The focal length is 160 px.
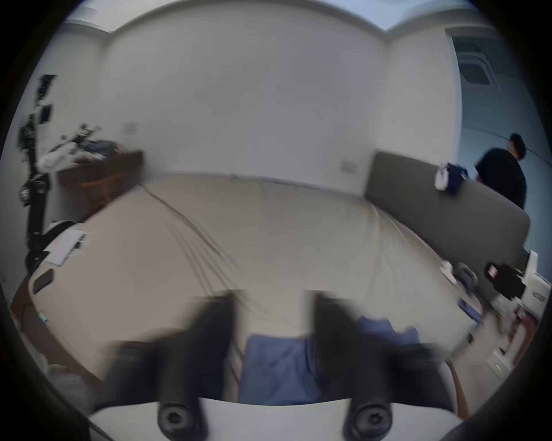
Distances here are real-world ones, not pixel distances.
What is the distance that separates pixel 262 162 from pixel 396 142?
1232 millimetres

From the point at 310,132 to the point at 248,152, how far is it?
1.847 ft

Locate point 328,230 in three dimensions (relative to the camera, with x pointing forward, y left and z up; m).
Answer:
(0.740, -0.245, -0.044)

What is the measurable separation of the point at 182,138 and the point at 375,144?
183.2 cm

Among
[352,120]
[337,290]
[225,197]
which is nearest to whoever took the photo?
[337,290]

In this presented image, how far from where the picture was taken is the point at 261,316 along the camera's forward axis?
0.330 m

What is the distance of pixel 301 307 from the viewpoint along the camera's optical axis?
14.44 inches

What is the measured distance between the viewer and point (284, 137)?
1.277m

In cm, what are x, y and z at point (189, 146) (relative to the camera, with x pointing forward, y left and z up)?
(121.8, 77.1, 66.2)

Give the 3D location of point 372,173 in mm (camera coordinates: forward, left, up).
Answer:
(1398, -951, 477)

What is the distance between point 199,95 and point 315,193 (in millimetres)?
1290

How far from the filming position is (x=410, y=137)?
92.2 cm

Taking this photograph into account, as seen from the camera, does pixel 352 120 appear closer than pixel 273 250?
No

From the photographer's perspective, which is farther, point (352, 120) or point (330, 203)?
point (352, 120)

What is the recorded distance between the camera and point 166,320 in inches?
10.38

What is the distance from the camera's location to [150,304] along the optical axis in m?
0.282

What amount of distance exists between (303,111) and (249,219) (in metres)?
1.087

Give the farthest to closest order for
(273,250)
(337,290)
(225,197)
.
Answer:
(225,197)
(273,250)
(337,290)

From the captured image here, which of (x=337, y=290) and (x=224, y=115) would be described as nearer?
(x=337, y=290)

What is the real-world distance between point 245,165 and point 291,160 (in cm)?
40.9

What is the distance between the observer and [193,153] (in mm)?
1253

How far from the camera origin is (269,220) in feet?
2.428

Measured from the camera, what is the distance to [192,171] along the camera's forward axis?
52.34 inches
